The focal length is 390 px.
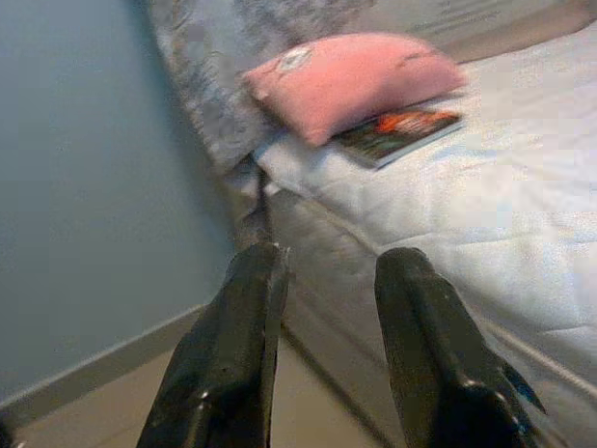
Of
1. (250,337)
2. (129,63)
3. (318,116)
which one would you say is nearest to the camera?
(250,337)

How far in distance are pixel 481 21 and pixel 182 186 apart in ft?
3.010

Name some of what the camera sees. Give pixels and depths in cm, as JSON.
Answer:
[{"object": "pink pillow", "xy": [349, 76], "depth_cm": 68.6}]

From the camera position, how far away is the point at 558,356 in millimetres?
338

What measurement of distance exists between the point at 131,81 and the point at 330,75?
0.459 metres

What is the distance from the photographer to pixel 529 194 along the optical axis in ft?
1.465

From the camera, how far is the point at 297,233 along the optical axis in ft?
2.372

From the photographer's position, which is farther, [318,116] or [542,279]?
[318,116]

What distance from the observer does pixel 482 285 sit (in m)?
0.396

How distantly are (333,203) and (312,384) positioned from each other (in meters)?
0.571

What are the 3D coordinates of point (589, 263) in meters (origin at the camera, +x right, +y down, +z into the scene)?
(0.267, 0.036, 0.355)

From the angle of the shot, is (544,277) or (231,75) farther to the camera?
(231,75)

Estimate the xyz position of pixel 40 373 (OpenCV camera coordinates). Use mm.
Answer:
(-641, 371, 965)

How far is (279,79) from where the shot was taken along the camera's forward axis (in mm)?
693

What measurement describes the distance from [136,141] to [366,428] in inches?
32.21

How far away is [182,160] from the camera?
3.168 feet

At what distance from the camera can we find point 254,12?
0.801 meters

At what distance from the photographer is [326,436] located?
33.48 inches
